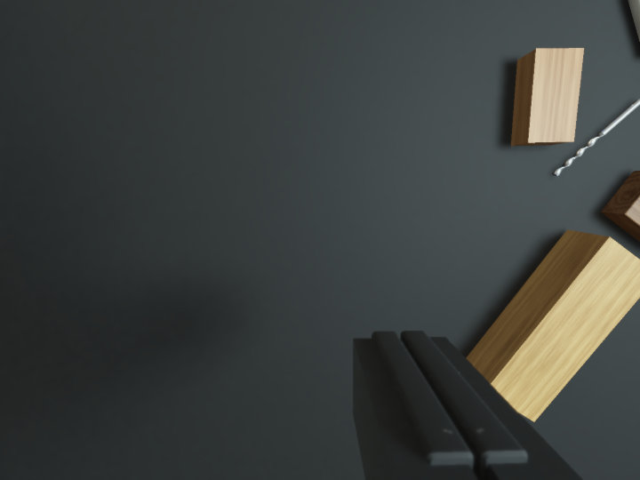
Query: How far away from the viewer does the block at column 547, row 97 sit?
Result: 15.9 centimeters
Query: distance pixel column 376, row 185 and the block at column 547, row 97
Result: 9.5 centimeters
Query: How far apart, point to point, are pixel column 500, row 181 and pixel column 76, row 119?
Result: 23.4 centimeters
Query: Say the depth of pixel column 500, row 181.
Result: 18.0 centimeters
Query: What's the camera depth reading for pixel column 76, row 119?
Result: 16.6 centimeters
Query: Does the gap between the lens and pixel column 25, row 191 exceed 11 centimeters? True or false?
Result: True
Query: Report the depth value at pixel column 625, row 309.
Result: 16.7 centimeters
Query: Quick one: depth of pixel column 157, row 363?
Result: 19.1 centimeters
